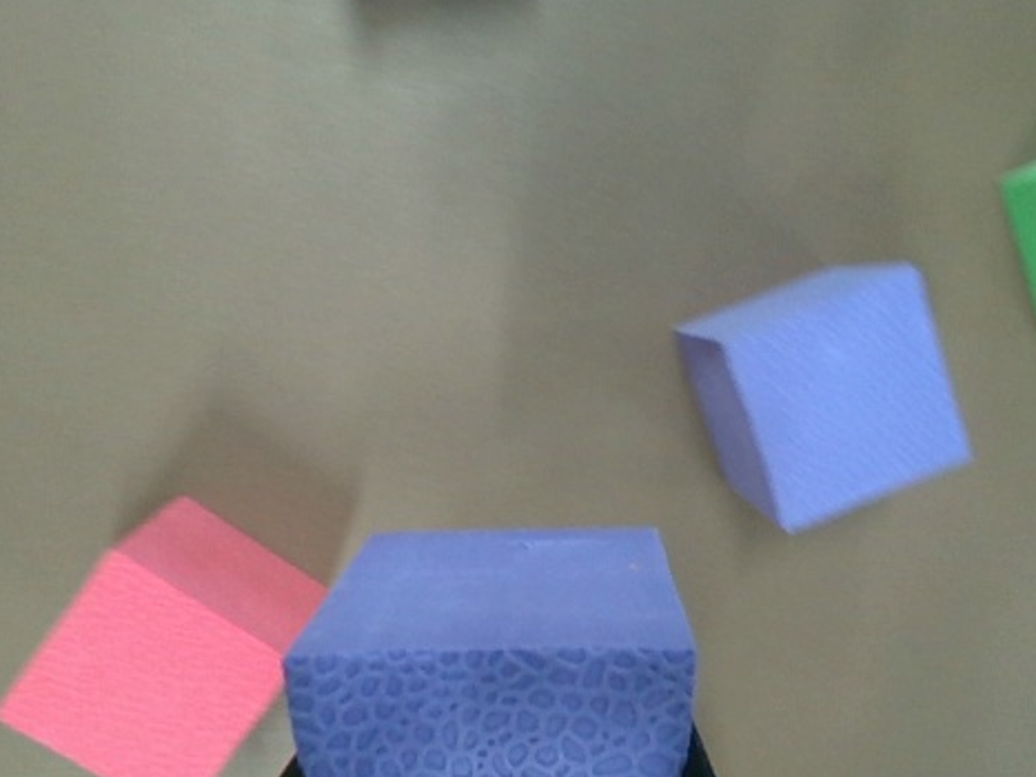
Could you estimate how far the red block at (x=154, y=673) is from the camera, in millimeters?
239
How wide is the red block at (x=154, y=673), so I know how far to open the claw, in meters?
0.061
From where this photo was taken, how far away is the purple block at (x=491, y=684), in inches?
4.9
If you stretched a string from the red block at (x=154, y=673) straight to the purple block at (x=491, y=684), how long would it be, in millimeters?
159
